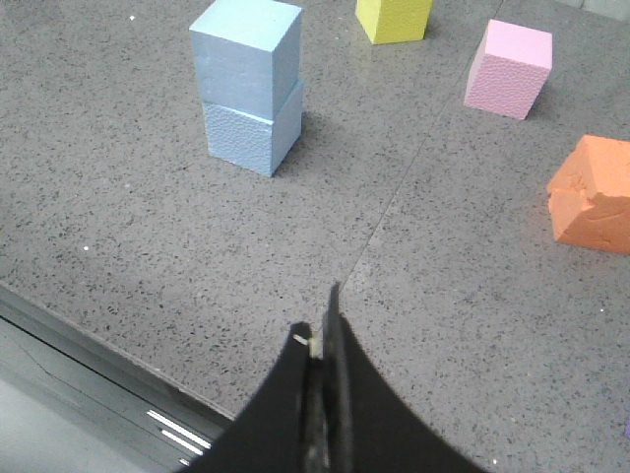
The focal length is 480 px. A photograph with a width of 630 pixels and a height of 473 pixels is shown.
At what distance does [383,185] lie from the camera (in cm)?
41.0

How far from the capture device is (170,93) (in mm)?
462

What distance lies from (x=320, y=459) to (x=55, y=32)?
21.45 inches

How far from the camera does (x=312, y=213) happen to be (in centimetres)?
38.7

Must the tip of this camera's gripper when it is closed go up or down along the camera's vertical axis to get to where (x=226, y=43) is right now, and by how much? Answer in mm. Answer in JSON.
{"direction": "up", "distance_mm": 152}

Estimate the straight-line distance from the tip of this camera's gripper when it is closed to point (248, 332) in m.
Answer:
0.214

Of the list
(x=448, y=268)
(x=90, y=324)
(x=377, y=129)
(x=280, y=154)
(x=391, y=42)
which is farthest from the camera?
(x=391, y=42)

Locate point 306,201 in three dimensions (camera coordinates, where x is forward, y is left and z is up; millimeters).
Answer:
(394, 4, 19)

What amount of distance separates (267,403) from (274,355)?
24.2cm

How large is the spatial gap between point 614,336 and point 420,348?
13.9 centimetres

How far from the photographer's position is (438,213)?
0.397 m

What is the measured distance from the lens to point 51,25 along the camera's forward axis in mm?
514

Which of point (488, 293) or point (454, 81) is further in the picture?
point (454, 81)

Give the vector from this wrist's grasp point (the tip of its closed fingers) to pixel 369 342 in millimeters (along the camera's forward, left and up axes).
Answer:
(208, -35, -46)

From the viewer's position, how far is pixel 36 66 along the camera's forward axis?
0.471m

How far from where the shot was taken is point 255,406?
0.078 meters

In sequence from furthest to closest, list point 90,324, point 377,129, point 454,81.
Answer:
point 454,81 → point 377,129 → point 90,324

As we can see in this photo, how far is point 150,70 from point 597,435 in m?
0.472

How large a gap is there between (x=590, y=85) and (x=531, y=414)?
14.91 inches

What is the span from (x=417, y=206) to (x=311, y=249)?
100 millimetres

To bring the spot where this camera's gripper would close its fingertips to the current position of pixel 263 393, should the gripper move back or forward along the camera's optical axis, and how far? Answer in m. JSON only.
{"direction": "back", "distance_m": 0.034}

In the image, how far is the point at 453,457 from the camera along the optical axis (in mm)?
64

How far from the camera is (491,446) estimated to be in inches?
11.43

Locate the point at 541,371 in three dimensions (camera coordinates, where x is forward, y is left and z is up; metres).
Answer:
(0.322, -0.151, -0.096)

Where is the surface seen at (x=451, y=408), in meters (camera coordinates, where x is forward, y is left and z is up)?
(0.302, -0.086, -0.113)

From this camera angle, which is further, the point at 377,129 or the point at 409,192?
the point at 377,129
